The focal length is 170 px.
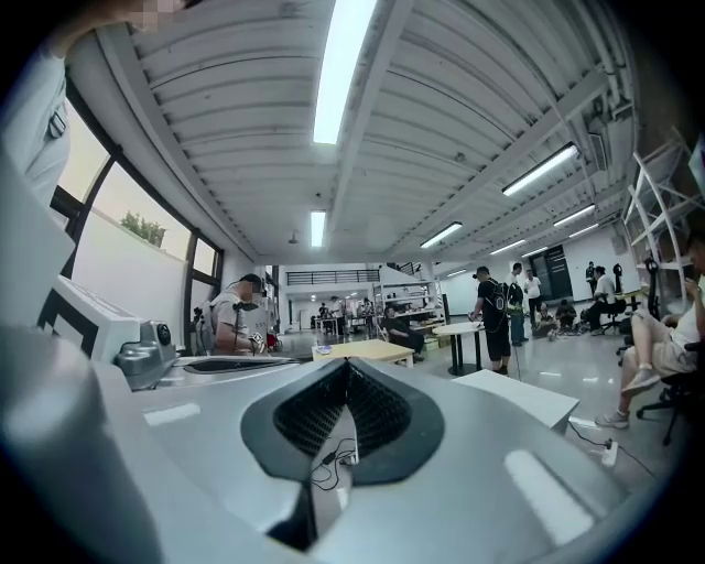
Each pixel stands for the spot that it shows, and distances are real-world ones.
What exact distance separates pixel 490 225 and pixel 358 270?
3579 mm

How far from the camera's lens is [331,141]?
1002 mm

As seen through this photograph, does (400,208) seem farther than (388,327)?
No

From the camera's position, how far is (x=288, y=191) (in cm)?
187.1

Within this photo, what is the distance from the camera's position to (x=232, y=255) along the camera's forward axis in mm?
2691

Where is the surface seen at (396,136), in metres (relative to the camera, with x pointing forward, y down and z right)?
(1.265, -1.344, 0.419)

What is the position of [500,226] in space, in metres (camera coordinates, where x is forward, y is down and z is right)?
(2.808, -1.120, 3.225)

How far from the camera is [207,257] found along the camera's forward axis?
2311mm

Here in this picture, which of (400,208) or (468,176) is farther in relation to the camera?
(400,208)

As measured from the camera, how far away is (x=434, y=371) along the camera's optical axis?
2.22 m

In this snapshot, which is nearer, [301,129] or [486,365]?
[301,129]

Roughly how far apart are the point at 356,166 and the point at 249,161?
3.693 feet

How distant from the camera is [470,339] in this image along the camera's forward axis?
327.5cm

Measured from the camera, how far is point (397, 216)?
2.75 metres

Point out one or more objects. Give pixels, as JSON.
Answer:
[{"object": "white table", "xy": [529, 398]}]

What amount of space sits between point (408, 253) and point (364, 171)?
9.414 feet

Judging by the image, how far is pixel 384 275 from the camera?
4595 millimetres

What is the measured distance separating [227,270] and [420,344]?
3.82m
